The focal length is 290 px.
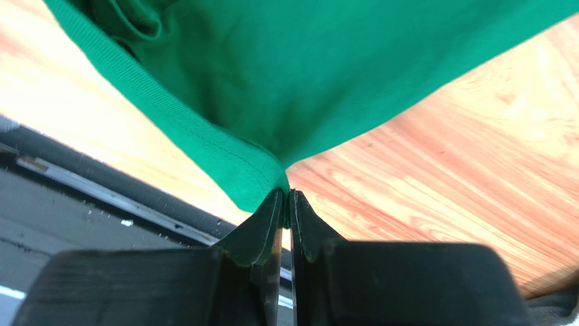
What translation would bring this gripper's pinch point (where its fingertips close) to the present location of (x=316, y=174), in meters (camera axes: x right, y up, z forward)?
(0.021, 0.009, 0.041)

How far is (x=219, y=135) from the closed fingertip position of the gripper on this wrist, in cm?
4.7

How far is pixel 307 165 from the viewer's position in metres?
0.19

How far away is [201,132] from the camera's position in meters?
0.16

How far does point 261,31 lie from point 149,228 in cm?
16.0

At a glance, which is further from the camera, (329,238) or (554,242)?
(554,242)

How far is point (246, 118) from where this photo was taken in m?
0.17

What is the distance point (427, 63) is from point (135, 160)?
6.99 inches

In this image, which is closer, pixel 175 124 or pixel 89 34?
pixel 89 34

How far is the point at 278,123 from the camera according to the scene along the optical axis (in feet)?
0.55

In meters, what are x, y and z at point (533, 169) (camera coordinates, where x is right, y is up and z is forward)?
(0.164, -0.005, 0.190)

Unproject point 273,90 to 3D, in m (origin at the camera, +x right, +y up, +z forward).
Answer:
(-0.007, 0.039, 0.160)

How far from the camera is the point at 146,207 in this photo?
0.22 m

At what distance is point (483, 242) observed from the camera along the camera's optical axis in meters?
0.22

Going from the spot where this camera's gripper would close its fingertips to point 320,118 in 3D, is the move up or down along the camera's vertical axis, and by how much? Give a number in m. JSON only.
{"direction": "up", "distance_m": 0.041}

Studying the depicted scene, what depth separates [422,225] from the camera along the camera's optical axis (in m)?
0.21

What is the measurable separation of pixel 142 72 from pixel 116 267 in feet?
0.43

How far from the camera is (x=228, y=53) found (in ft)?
0.49

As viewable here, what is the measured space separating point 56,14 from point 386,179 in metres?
0.20

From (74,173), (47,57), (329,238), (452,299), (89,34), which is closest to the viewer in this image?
(452,299)

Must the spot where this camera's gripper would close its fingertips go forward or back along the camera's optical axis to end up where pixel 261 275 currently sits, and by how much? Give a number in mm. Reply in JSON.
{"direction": "back", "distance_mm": 92}

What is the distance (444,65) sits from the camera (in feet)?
0.48

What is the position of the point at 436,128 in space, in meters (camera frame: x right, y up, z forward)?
(0.091, 0.020, 0.175)

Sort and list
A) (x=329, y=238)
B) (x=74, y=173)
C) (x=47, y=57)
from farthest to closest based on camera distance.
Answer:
(x=74, y=173), (x=47, y=57), (x=329, y=238)

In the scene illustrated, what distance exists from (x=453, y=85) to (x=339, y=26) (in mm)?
73

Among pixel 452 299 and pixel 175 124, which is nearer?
pixel 452 299

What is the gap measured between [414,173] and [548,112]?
8.2 cm
